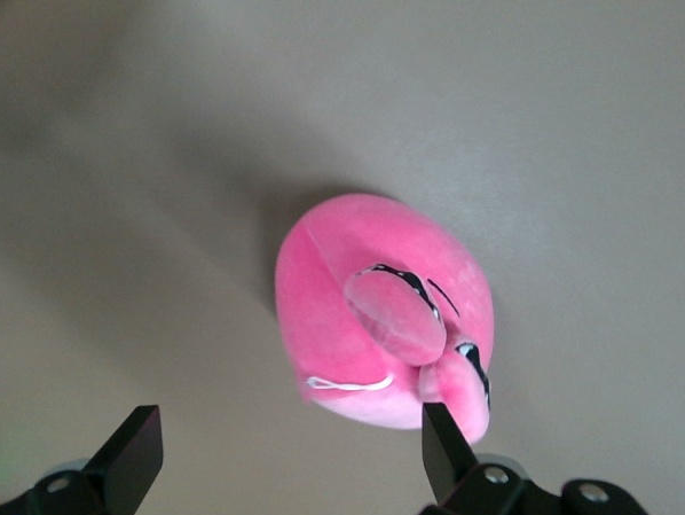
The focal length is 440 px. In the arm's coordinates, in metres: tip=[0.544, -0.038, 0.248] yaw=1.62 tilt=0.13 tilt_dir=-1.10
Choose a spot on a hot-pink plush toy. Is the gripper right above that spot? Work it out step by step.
Hot-pink plush toy: at (383, 298)
Going straight down, the gripper lands at: (323, 315)
Offset right in the picture ≈ 0.035 m
Offset up in the picture ≈ 0.026 m
Picture right, in the arm's axes = (cos(yaw), sin(yaw)) = (cos(1.62), sin(1.62)) = (-0.049, 0.999)
Picture up, in the arm's axes = (-sin(yaw), cos(yaw)) = (-0.999, -0.049)
Move = offset right * picture right + offset up * picture up = 0.035 * (-0.049, 0.999) + 0.026 * (-0.999, -0.049) = (-0.028, 0.034) m
New position = tip + move = (0.544, -0.038) + (-0.028, 0.034) = (0.516, -0.004) m
Distance to move = sqrt((-0.028)^2 + 0.034^2) = 0.044 m
Lined up (within 0.02 m)? 0.044 >= 0.02, so no
